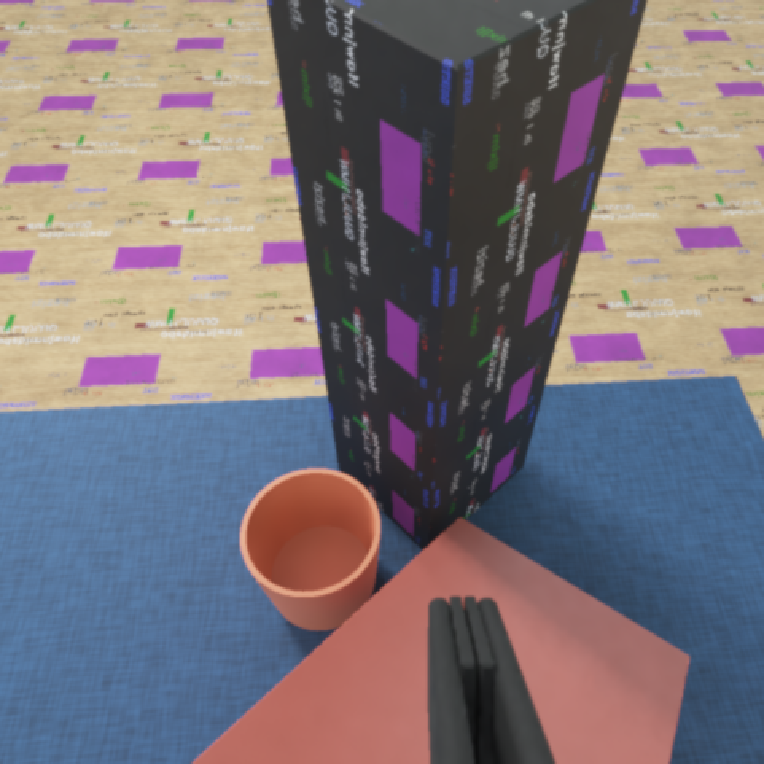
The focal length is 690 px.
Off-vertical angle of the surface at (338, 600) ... 4 deg
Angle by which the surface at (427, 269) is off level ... 90 deg
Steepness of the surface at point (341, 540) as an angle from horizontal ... 1 deg
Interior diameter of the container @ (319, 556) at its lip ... 0.056 metres
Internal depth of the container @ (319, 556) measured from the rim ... 0.048 metres
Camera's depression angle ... 52 deg
